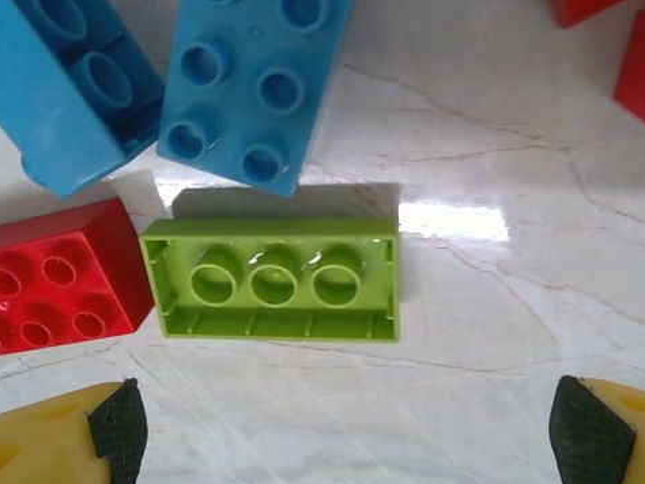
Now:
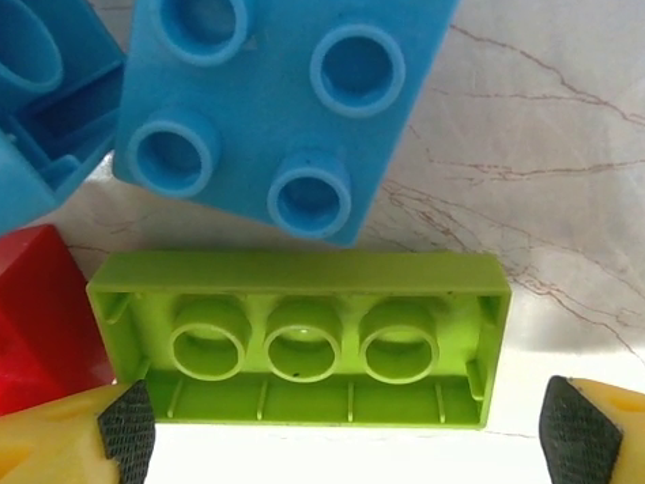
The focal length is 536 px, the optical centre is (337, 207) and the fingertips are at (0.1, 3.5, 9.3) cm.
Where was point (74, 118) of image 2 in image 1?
[137, 126]
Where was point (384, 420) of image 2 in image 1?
[330, 336]
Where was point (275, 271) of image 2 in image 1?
[255, 227]
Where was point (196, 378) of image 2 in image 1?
[207, 305]
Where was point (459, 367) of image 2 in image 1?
[380, 299]
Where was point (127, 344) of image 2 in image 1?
[162, 276]
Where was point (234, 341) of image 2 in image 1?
[230, 277]
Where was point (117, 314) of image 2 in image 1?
[157, 257]
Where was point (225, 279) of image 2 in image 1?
[223, 232]
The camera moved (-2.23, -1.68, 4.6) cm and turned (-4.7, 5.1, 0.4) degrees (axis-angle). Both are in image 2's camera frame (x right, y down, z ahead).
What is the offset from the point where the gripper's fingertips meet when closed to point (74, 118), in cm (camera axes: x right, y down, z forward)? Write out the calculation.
In image 1: (137, 126)
Lens distortion: small
With the camera's turn undone = (137, 126) rotated by (4.7, -5.1, -0.4) degrees = (76, 78)
Shift in y = 78 - 118 = -40 px
Pixels from centre = 78 - 207 = -129 px
Depth = (focal length * move down - pixels from centre * move ahead) / shift = (536 * (-1.68) - (-129) * 4.6) / (-40) = (-900.48 - (-593.4)) / (-40) = -307.08 / (-40) = 7.7 cm
Right of the camera = (x - centre x) * depth / focal length = (74 - 337) * 7.7 / 536 = -3.8 cm
Down from the camera = (y - centre y) * depth / focal length = (118 - 207) * 7.7 / 536 = -1.3 cm
From the fingertips = (right, down, depth) - fingertips = (-3.8, -1.3, 7.7) - (0.1, 3.5, 9.3) = (-3.9, -4.8, -1.6) cm
Would closing now pinch that exact spot? no
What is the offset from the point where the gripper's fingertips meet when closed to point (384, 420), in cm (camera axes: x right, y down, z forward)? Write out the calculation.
In image 1: (330, 336)
Lens distortion: small
With the camera's turn undone = (330, 336) rotated by (4.7, -5.1, -0.4) degrees = (283, 291)
Shift in y = 291 - 420 = -129 px
Pixels from centre = 291 - 207 = 84 px
Depth = (focal length * move down - pixels from centre * move ahead) / shift = (536 * (-1.68) - 84 * 4.6) / (-129) = (-900.48 - 386.4) / (-129) = -1286.88 / (-129) = 10.0 cm
Right of the camera = (x - centre x) * depth / focal length = (384 - 337) * 10.0 / 536 = 0.9 cm
Down from the camera = (y - centre y) * depth / focal length = (420 - 207) * 10.0 / 536 = 4.0 cm
From the fingertips = (right, down, depth) - fingertips = (0.9, 4.0, 10.0) - (0.1, 3.5, 9.3) = (0.8, 0.5, 0.7) cm
Would closing now pinch that exact spot? yes
